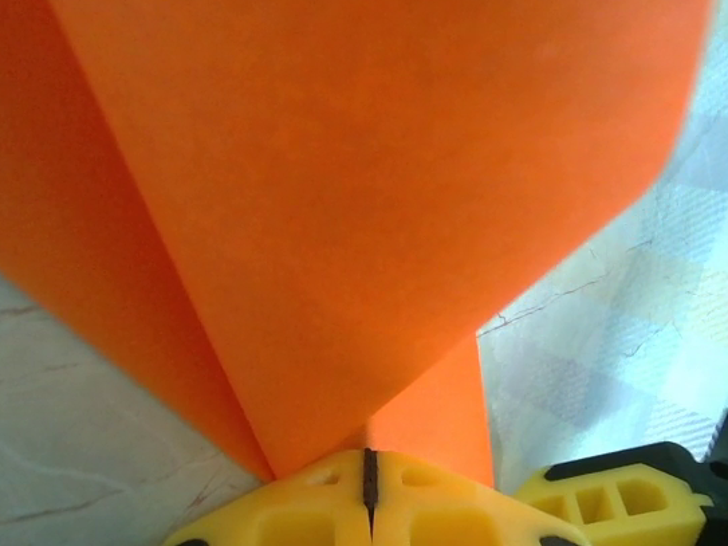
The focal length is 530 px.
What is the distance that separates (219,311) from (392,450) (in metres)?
0.050

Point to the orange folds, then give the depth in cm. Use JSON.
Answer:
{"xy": [347, 160], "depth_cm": 6.8}

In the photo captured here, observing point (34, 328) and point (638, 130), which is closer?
point (34, 328)

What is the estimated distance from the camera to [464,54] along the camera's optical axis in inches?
3.03

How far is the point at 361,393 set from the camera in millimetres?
85

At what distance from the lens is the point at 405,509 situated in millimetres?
70

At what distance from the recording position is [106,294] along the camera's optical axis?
5.2 cm

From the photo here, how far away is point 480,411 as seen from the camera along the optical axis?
0.117 meters

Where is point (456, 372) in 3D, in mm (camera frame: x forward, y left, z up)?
(104, -18, -20)

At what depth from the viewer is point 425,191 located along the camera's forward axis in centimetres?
8.0

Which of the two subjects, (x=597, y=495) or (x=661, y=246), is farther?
(x=661, y=246)

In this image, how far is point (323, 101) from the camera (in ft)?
0.207

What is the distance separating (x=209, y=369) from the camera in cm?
6.4

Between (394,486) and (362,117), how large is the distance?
52mm

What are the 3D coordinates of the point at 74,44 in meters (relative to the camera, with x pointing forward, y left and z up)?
(0.044, 0.024, 0.019)

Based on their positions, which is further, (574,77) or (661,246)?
(661,246)

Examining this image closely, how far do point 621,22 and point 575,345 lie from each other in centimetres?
8.9

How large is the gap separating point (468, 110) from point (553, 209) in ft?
0.134
